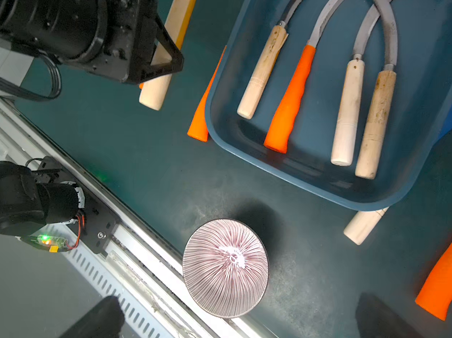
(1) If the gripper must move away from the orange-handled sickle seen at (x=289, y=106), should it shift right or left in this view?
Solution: left
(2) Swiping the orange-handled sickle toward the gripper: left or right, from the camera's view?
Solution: left
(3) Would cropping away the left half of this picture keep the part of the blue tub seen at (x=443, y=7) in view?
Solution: yes
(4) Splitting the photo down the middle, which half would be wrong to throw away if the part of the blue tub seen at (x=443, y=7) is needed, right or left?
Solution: right
